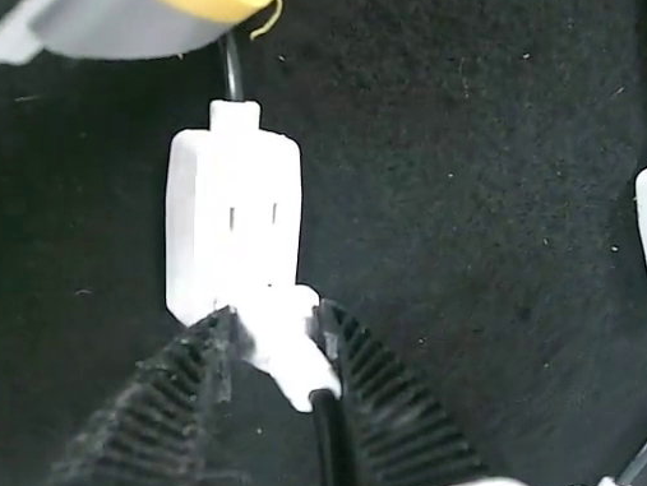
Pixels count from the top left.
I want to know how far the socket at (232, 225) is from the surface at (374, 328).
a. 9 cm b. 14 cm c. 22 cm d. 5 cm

d. 5 cm

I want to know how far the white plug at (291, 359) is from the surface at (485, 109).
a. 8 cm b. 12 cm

a. 8 cm

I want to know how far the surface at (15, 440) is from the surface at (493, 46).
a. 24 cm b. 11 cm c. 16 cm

c. 16 cm

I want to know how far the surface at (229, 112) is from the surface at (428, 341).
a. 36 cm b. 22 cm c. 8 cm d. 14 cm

c. 8 cm

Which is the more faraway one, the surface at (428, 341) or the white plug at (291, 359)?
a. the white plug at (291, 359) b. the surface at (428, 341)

b. the surface at (428, 341)

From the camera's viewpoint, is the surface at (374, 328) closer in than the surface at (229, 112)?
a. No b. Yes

a. No

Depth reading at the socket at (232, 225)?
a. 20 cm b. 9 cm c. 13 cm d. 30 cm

c. 13 cm

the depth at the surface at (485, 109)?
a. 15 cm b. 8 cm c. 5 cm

a. 15 cm

